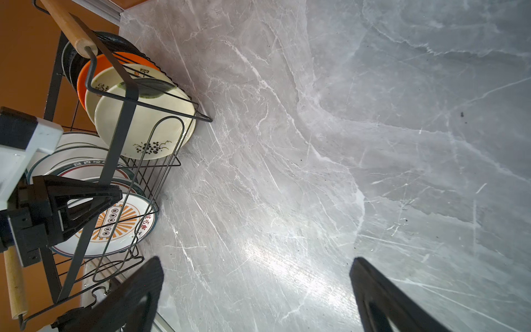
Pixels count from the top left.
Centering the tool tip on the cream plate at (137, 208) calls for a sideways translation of twenty-six centimetres to the left.
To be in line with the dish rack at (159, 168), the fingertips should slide twenty-four centimetres to the left.
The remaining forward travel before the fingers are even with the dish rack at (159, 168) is thirty-three centimetres.
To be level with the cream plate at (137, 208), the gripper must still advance twenty-six centimetres.
